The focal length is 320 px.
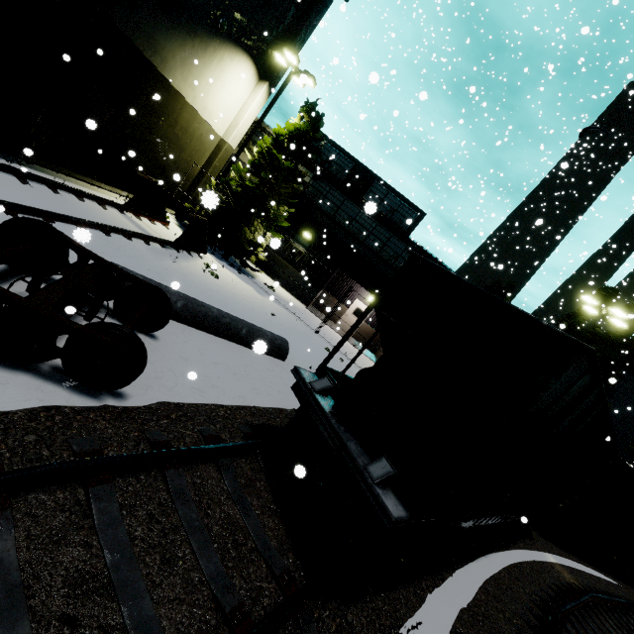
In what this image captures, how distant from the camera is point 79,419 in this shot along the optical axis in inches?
154

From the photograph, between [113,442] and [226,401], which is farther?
[226,401]

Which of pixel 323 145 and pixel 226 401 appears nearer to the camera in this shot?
pixel 226 401

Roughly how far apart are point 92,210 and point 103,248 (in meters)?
2.59

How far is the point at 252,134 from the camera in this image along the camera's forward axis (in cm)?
1653

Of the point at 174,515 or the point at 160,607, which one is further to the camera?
the point at 174,515

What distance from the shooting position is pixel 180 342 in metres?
7.10

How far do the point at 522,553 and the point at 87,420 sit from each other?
42.7 feet

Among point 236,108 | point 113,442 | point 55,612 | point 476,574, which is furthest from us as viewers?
point 236,108

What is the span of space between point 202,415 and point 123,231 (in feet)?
23.9

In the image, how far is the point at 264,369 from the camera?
8.84 m

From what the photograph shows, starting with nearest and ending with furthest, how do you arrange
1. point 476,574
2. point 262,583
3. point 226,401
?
point 262,583 < point 226,401 < point 476,574

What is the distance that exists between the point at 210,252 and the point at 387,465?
585 inches

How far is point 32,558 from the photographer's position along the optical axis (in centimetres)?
258

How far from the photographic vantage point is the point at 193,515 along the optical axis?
3.77 m

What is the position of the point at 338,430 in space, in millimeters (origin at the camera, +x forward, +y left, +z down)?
(4668, -314, 1670)

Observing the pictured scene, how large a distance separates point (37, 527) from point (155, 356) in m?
3.54

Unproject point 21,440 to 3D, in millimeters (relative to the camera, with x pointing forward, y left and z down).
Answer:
(3258, 3039, 1267)

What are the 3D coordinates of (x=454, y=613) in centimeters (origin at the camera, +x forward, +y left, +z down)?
(560, -242, 524)

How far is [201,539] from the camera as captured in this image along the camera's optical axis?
3.60m

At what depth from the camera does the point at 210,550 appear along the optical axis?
3.56 metres

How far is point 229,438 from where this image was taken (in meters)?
5.31

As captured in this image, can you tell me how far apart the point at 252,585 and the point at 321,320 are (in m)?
18.1
